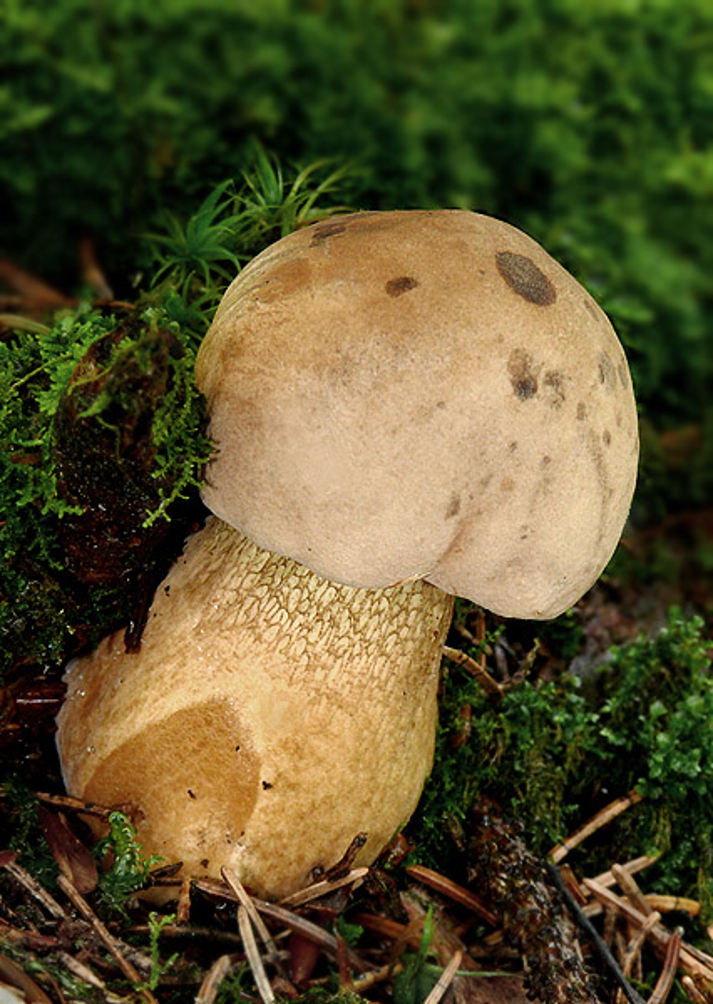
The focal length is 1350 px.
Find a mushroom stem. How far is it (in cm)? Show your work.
Pixel: (261, 715)
Endpoints: (64, 758), (436, 675)
Apparent size = √((436 − 64)² + (758 − 675)²) = 381 px
True size ≈ 4.9 cm
Distance = focal length × true size / apparent size = 1350 × 4.9 / 381 = 17.4 cm
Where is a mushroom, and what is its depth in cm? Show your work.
Pixel: (355, 532)
Endpoints: (174, 854), (526, 236)
Apparent size = √((526 − 174)² + (854 − 236)²) = 711 px
True size ≈ 8.4 cm
Distance = focal length × true size / apparent size = 1350 × 8.4 / 711 = 15.9 cm
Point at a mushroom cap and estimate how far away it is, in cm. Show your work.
Pixel: (420, 409)
Endpoints: (216, 315), (628, 509)
Apparent size = √((628 − 216)² + (509 − 315)²) = 455 px
True size ≈ 5.2 cm
Distance = focal length × true size / apparent size = 1350 × 5.2 / 455 = 15.4 cm
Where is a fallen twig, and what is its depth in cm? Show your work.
Pixel: (106, 937)
Endpoints: (59, 877), (154, 1003)
Apparent size = √((154 − 59)² + (1003 − 877)²) = 158 px
True size ≈ 1.9 cm
Distance = focal length × true size / apparent size = 1350 × 1.9 / 158 = 16.2 cm
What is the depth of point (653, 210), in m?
0.254
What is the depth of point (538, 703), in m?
0.203
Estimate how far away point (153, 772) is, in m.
0.173
